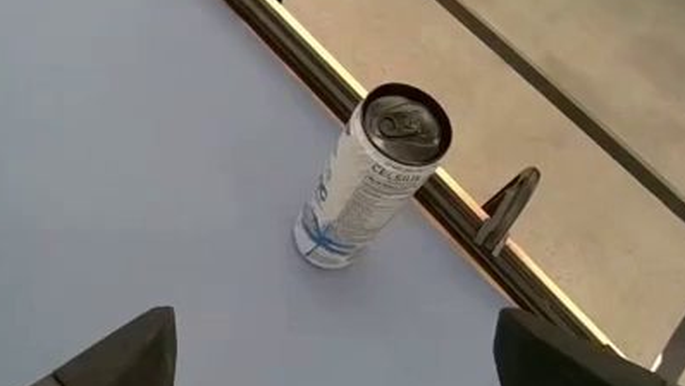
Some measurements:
The dark-lidded can seen at [396, 135] is approximately 51 millimeters in width.
The dark-lidded can seen at [396, 135] lies at roughly 305 millimeters from the camera.
